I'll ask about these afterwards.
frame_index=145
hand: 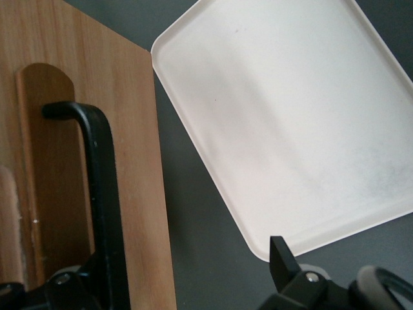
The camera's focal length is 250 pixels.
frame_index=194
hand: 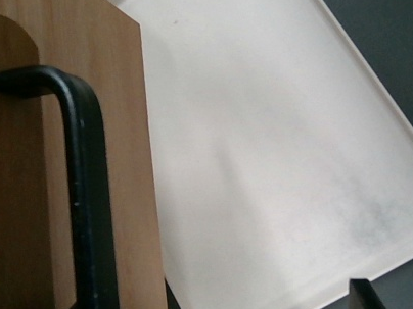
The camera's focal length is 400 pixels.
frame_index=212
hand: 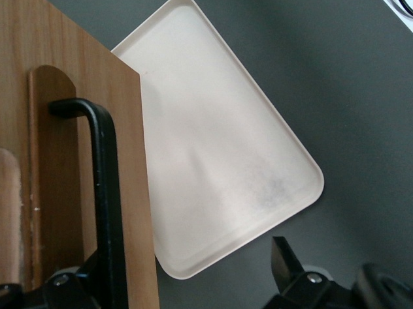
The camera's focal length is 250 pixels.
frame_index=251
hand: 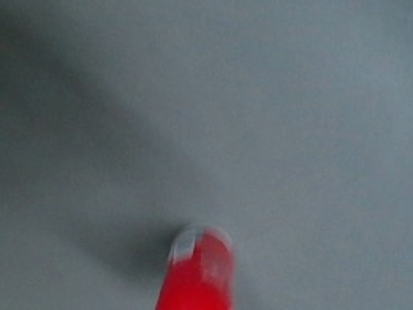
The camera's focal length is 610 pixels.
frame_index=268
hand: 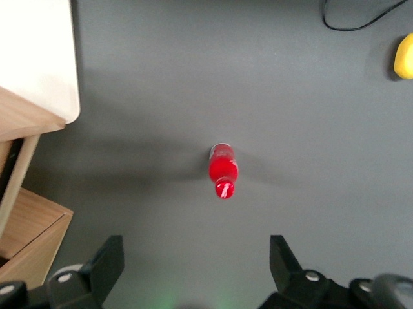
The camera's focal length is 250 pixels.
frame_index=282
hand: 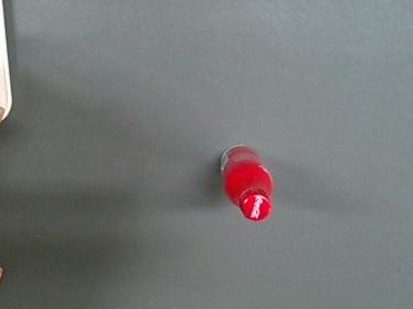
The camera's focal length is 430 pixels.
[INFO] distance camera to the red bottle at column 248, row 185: 42.8 cm
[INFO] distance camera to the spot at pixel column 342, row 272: 61.5 cm
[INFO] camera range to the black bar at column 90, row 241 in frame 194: 12.5 cm
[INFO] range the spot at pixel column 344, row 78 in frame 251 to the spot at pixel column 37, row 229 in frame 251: 27.1 cm
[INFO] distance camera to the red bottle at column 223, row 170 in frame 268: 40.7 cm
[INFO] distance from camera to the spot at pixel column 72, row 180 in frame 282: 58.1 cm
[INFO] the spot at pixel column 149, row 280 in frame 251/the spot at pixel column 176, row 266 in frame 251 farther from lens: The spot at pixel column 149, row 280 in frame 251
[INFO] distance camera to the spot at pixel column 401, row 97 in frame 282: 57.1 cm
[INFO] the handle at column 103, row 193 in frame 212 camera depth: 12.4 cm
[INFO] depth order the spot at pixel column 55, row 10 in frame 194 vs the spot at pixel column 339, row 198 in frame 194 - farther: The spot at pixel column 339, row 198 in frame 194
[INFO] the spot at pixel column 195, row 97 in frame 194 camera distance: 40.2 cm
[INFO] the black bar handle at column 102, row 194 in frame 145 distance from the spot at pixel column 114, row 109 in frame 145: 9.5 cm
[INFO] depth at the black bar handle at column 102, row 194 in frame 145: 11.9 cm
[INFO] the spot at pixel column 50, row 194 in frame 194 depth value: 16.5 cm
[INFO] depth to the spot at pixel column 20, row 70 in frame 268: 49.9 cm
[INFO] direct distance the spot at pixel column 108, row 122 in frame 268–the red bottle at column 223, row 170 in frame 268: 28.3 cm
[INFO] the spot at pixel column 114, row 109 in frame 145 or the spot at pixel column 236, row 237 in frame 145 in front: The spot at pixel column 114, row 109 in frame 145
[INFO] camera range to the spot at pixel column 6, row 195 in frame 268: 33.3 cm
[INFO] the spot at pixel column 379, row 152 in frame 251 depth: 47.6 cm
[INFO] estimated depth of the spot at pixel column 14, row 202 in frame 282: 58.6 cm
